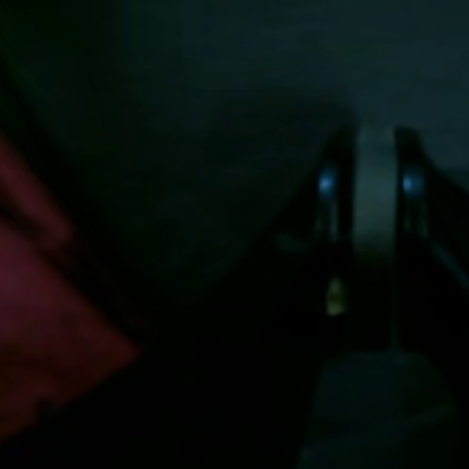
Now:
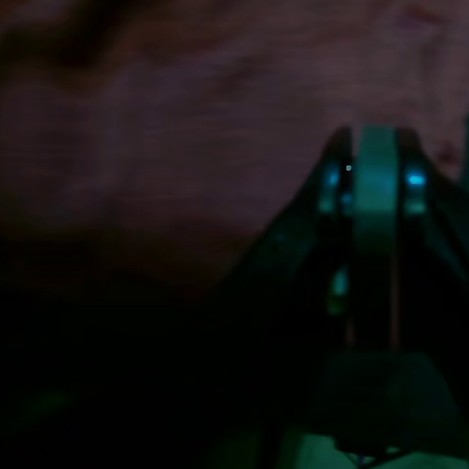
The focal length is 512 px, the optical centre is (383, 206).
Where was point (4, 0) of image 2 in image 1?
out of view
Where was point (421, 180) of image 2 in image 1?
on the gripper
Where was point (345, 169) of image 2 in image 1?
on the gripper
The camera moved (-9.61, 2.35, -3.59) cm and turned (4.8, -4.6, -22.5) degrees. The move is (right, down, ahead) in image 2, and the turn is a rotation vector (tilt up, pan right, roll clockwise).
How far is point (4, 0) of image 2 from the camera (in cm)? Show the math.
Match in image 1: out of view, so can't triangulate
Depth ≈ 17.2 cm
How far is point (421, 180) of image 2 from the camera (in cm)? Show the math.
Match in image 1: it moves with the camera, so can't triangulate
Depth ≈ 9.1 cm
